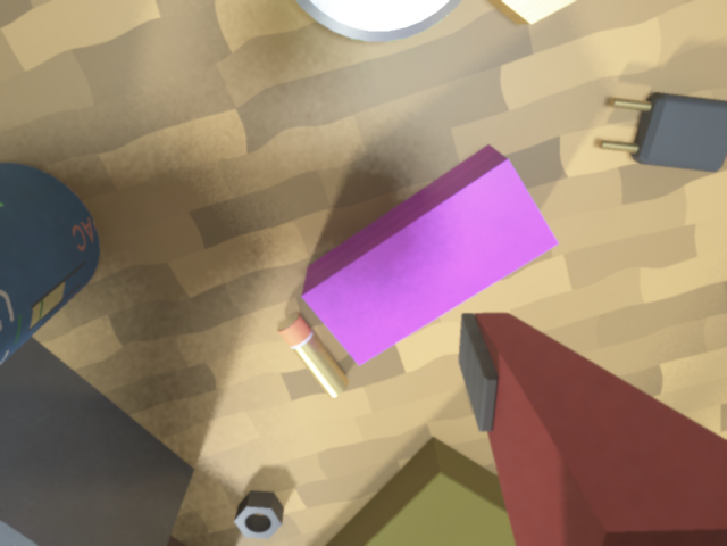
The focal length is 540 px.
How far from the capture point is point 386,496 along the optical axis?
33.5cm

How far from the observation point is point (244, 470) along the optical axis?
33.9 cm

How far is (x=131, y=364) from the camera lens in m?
0.307

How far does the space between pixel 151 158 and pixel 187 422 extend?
6.17 inches

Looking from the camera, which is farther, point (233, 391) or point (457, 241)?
point (233, 391)

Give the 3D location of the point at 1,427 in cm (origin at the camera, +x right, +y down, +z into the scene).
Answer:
(-16.8, 7.2, 25.3)

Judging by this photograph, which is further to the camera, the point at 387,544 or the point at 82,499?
the point at 387,544

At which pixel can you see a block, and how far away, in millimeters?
(427,255), 245 millimeters

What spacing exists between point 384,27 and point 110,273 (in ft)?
0.609

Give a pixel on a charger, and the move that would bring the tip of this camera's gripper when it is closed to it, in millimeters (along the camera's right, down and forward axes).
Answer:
[676,132], offset (177, -78, 137)

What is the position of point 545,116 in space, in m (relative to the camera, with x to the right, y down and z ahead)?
(0.086, -0.074, 0.257)

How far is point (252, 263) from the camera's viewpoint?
0.932 ft

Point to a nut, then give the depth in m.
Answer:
[256, 521], 0.349 m

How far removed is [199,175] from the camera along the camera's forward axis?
0.871 ft

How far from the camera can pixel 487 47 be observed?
245mm

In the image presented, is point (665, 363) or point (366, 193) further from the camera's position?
point (665, 363)

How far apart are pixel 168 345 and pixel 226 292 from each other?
0.156ft

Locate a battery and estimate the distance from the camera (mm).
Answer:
(314,355), 291 mm

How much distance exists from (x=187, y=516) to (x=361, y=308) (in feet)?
0.676

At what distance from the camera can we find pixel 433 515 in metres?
0.315

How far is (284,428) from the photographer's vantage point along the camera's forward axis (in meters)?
0.327
